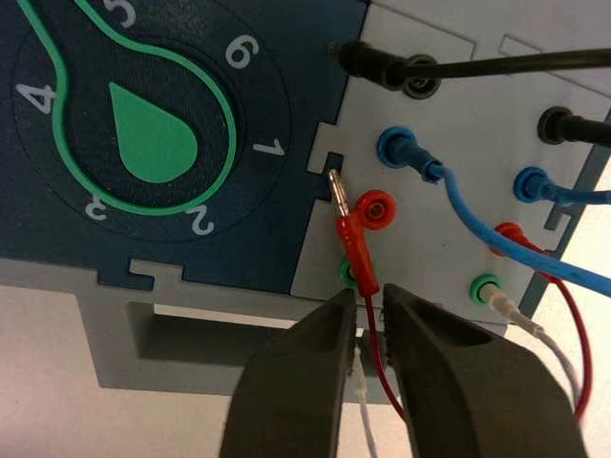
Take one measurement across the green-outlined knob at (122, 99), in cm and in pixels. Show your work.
Actual size ≈ 3.7 cm
Opposite edges: (52, 118), (212, 76)
Apparent size = sqrt((212 - 52)^2 + (118 - 76)^2) = 165 px
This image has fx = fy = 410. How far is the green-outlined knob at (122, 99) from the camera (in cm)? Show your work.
Depth = focal length * actual size / apparent size = 410 * 3.7 / 165 = 9.2 cm
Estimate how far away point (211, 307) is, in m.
0.140
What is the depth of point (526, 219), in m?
0.158
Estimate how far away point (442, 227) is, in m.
0.150
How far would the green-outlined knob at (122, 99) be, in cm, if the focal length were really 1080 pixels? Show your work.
Depth = focal length * actual size / apparent size = 1080 * 3.7 / 165 = 24.2 cm
